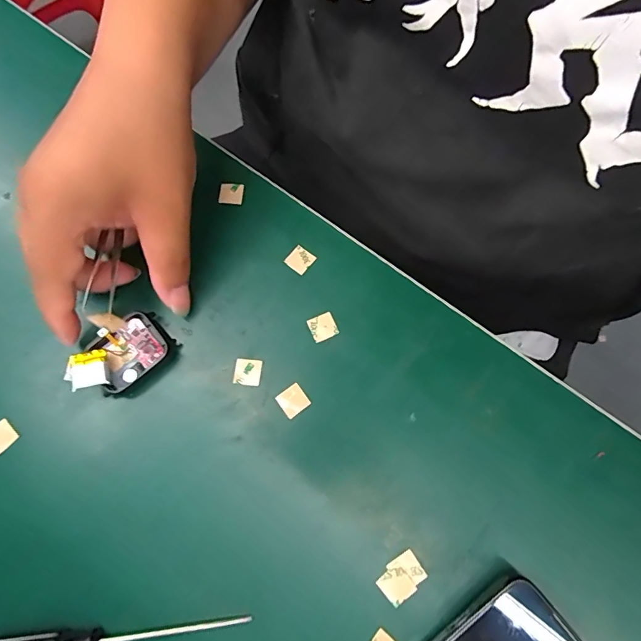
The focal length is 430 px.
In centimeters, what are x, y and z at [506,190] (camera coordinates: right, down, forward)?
(9.5, -6.6, 21.7)

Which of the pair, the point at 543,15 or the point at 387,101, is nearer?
the point at 543,15

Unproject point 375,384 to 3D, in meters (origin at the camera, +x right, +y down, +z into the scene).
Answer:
(0.032, 0.037, 0.249)

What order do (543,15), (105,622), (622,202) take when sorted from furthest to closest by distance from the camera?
(105,622), (622,202), (543,15)

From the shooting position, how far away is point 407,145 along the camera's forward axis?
233 millimetres

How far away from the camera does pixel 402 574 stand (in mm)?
217

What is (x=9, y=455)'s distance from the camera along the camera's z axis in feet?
0.801

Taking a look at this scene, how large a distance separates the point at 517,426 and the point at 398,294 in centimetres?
10.1

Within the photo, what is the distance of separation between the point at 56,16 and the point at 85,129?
1.445 m

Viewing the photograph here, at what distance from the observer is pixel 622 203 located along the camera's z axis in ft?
0.619

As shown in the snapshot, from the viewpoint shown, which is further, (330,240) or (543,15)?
(330,240)

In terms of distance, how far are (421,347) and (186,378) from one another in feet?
0.463

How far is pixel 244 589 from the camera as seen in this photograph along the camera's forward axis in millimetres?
219

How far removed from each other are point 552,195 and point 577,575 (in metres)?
0.192

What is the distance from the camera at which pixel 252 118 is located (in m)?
0.384

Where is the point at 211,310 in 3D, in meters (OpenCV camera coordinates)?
(-0.068, -0.006, 0.266)

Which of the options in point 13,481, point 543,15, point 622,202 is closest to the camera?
point 543,15

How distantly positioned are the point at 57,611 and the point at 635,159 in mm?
336

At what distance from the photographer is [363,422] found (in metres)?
0.243

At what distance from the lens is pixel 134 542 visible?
0.228m

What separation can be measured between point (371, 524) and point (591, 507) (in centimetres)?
11.6

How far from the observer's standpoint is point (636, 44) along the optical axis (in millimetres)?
144

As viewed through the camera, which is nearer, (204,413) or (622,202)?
(622,202)
